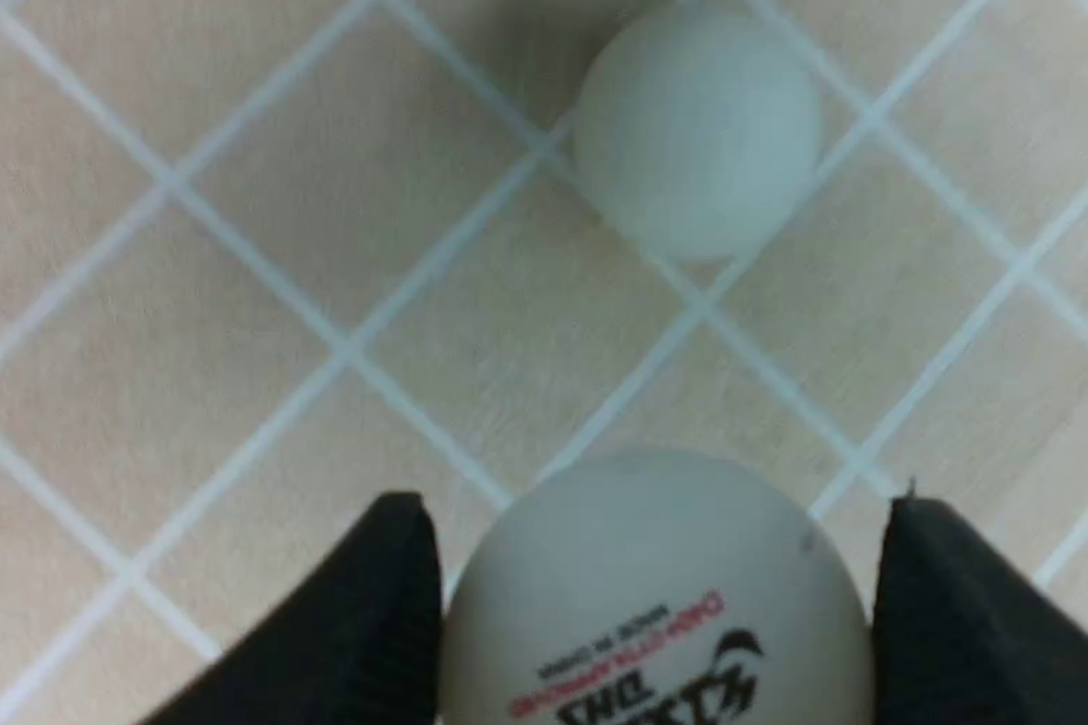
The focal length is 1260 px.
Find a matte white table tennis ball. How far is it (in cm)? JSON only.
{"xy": [654, 620], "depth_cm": 9.7}
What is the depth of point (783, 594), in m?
0.102
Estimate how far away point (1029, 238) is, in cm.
23.8
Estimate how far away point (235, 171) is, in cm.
21.2
